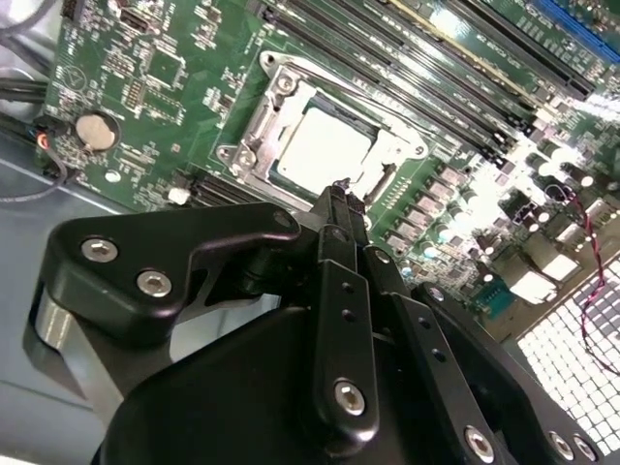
In camera coordinates, pixel (540, 49) has a depth of 7.2 inches.
Along the camera's viewing axis, pixel (126, 219) is 3.3 inches out.
Between pixel (472, 80) and pixel (439, 392), the more distant from the lens is pixel (472, 80).
The z-distance from the camera to pixel (109, 141) is 8.2 inches.
